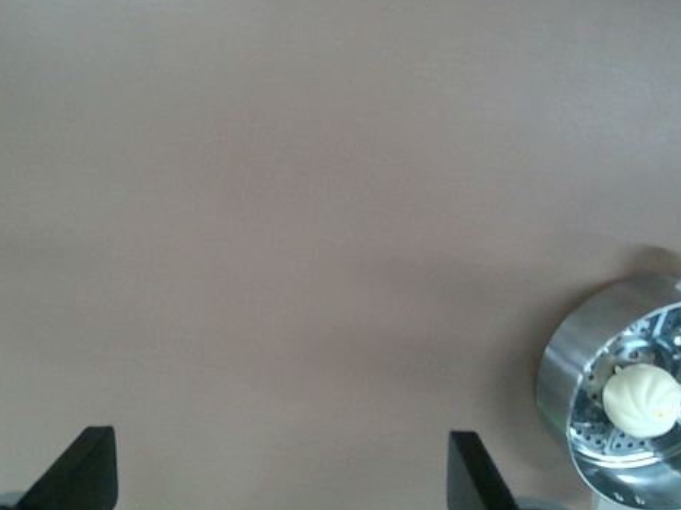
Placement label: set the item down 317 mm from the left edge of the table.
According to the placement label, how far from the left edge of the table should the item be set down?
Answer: 317 mm
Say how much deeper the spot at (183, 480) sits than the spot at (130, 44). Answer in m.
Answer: Roughly 0.135 metres.
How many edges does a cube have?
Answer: A cube has twelve edges.
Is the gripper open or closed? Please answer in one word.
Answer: Open
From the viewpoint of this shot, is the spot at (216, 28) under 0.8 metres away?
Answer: Yes.
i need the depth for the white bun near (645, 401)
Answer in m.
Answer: Roughly 0.601 metres.
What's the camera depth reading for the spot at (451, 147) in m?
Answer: Roughly 0.553 metres.
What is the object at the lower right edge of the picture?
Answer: It is a round, shiny metal container with a perforated base, holding a pale, bun-shaped item.
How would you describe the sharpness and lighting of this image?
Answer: The image is somewhat soft and grainy, with diffuse lighting and gentle shadows.
